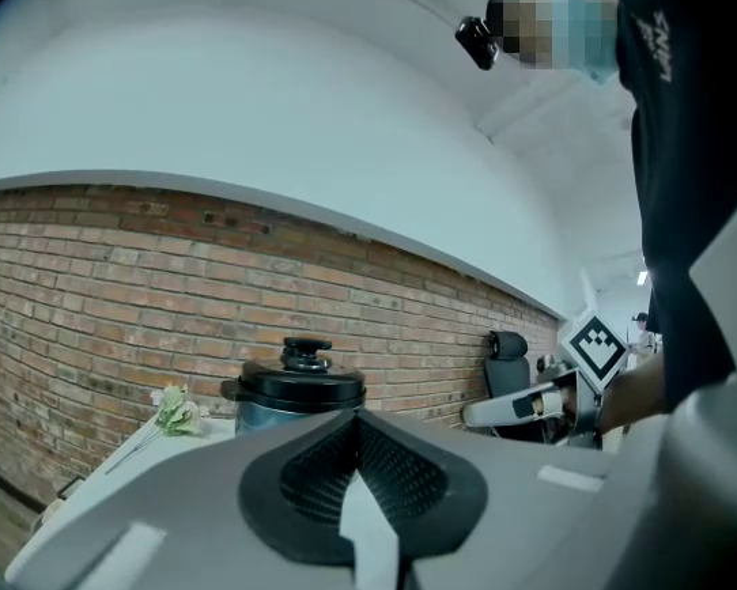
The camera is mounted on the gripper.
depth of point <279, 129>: 555 mm.
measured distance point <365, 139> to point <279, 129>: 334 mm.
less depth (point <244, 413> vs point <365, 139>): Point <244, 413>.
